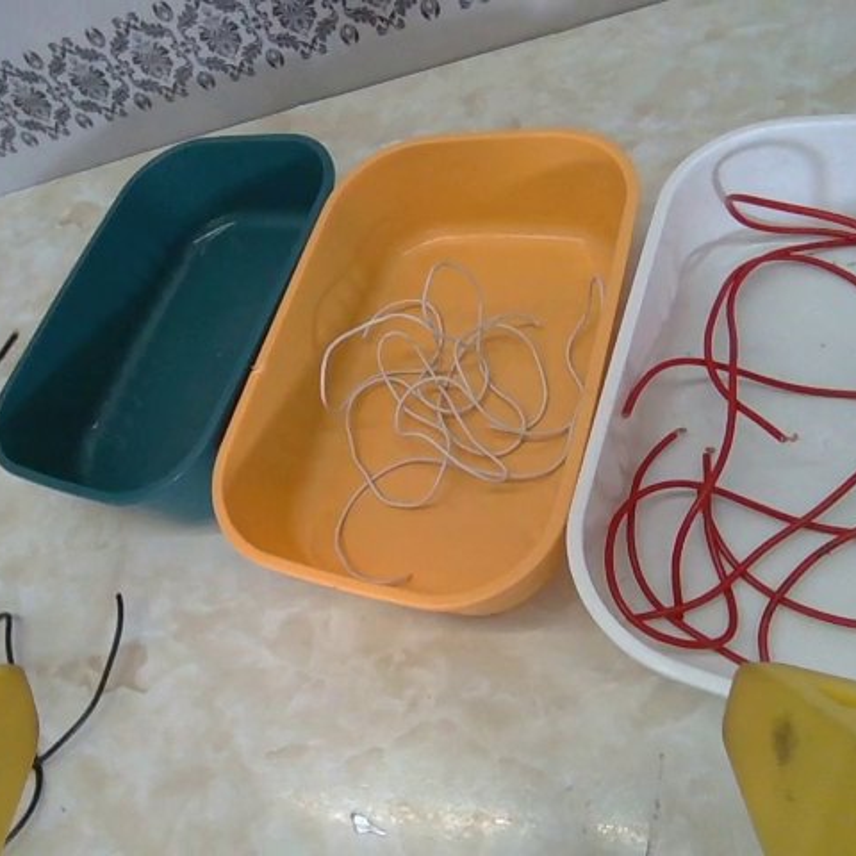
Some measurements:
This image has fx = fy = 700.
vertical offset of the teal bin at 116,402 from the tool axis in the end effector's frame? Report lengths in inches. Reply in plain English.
In the gripper frame, the vertical correction needed to align with the teal bin at 116,402 is 4.3 in down.
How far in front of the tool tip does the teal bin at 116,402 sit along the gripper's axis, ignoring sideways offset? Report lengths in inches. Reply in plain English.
Along the gripper's pointing direction, the teal bin at 116,402 lies ahead of the fingertips by 14.1 in.
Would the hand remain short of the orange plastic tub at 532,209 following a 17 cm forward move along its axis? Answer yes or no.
Yes.
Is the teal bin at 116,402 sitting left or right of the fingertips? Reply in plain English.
The side of the gripper that the teal bin at 116,402 is on is the left.
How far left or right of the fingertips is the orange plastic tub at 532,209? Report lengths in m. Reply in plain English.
For the fingers to line up with the orange plastic tub at 532,209, the hand should shift 0.087 m to the right.
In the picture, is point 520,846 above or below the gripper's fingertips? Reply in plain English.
In the picture, point 520,846 is below the gripper's fingertips.
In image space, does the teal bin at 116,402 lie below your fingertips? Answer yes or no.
No.
